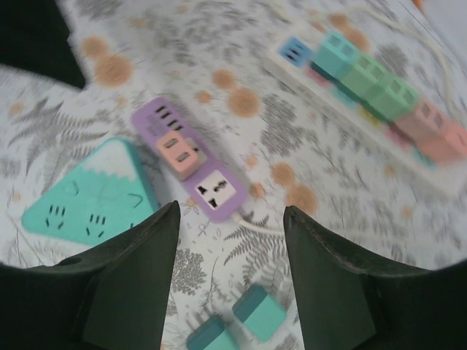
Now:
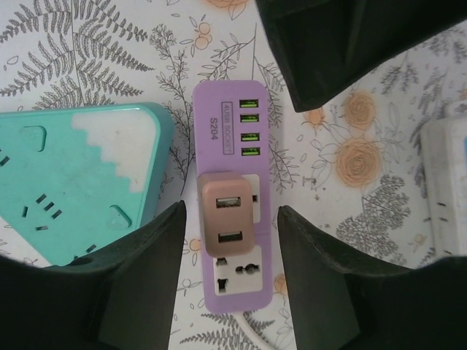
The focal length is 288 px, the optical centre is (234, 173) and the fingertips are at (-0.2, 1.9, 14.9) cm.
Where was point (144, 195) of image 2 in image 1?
[138, 178]
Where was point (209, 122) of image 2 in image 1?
[148, 130]
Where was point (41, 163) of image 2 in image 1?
[81, 199]
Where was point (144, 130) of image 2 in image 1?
[118, 149]
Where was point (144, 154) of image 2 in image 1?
[125, 159]
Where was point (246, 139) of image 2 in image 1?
[171, 125]
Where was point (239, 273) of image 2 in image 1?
[217, 191]
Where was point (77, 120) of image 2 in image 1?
[85, 166]
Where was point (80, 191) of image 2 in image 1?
[107, 199]
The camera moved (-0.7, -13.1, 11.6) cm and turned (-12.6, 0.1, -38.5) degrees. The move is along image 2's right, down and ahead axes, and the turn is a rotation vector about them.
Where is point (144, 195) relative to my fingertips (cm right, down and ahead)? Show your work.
Same point in image 1: (138, 178)
Lens distortion: small
Corrected for the turn = (138, 178) rotated by (12.6, -0.1, 38.5) degrees = (173, 54)
Parallax in y = 54 - 195 = -141 px
Pixels from centre = 54 - 173 = -119 px
Depth = (focal length · move down - pixels from centre · move ahead) / parallax = (288 · (-13.1) - (-119) · 11.6) / (-141) = (-3772.8 - (-1380.4)) / (-141) = -2392.4 / (-141) = 17.0 cm
Right of the camera = (x - centre x) · depth / focal length = (144 - 234) · 17.0 / 288 = -5.3 cm
Down from the camera = (y - centre y) · depth / focal length = (195 - 173) · 17.0 / 288 = 1.3 cm
From the fingertips = (right, down, depth) - fingertips = (-5.3, 1.3, 17.0) - (-0.2, 1.9, 14.9) = (-5.1, -0.6, 2.1) cm
Is that point where the fingertips would close? no
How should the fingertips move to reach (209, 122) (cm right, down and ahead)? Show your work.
Same point in image 1: (148, 130)
Lens distortion: small
Corrected for the turn = (148, 130) rotated by (12.6, -0.1, 38.5) degrees = (211, 17)
Parallax in y = 17 - 122 = -105 px
Pixels from centre = 17 - 173 = -156 px
Depth = (focal length · move down - pixels from centre · move ahead) / parallax = (288 · (-13.1) - (-156) · 11.6) / (-105) = (-3772.8 - (-1809.6)) / (-105) = -1963.2 / (-105) = 18.7 cm
Right of the camera = (x - centre x) · depth / focal length = (209 - 234) · 18.7 / 288 = -1.6 cm
Down from the camera = (y - centre y) · depth / focal length = (122 - 173) · 18.7 / 288 = -3.3 cm
From the fingertips = (right, down, depth) - fingertips = (-1.6, -3.3, 18.7) - (-0.2, 1.9, 14.9) = (-1.4, -5.2, 3.8) cm
Is that point where the fingertips would close? no
